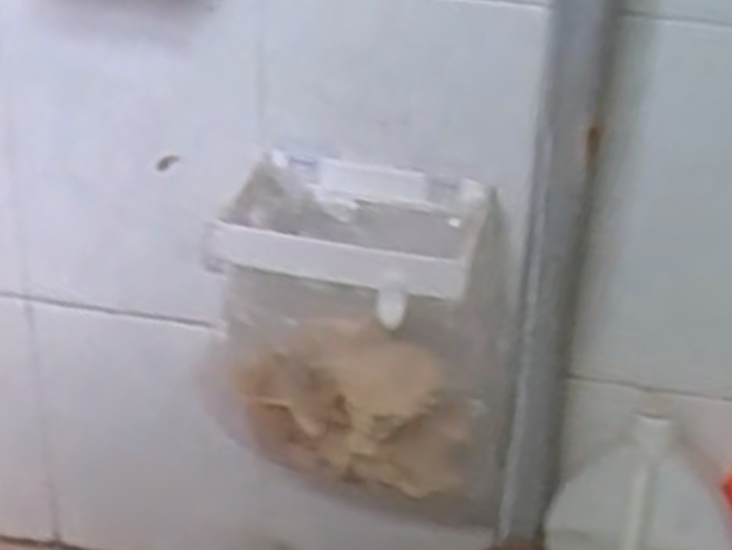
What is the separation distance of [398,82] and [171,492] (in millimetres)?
450

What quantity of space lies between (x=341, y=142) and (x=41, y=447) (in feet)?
1.405

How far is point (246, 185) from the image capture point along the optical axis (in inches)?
35.66

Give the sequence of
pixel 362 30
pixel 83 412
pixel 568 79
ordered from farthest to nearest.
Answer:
pixel 83 412, pixel 362 30, pixel 568 79

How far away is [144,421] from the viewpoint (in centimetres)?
105.3

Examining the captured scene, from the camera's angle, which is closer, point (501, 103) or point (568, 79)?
point (568, 79)

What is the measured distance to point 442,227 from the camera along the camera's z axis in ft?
2.939

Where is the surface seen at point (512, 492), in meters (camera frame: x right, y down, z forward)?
(0.116, 0.171, 0.912)

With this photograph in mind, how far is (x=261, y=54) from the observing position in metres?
0.866

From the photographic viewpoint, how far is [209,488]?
3.487 feet

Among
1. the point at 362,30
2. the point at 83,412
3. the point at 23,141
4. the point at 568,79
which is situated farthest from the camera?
the point at 83,412

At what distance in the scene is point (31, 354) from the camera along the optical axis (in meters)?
1.045

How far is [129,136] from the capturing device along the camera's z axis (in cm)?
91.6

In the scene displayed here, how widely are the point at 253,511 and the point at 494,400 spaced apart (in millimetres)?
308

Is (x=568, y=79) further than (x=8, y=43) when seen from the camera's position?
No

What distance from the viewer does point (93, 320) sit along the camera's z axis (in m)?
1.015

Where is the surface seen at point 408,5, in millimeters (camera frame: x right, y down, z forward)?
(30, -188, 813)

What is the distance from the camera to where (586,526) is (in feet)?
2.884

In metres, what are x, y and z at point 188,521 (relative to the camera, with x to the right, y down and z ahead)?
(-0.163, 0.227, 1.087)

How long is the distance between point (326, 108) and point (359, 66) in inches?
1.81

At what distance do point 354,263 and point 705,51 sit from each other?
0.280m

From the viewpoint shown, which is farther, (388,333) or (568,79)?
(388,333)

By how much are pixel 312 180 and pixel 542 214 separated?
188mm
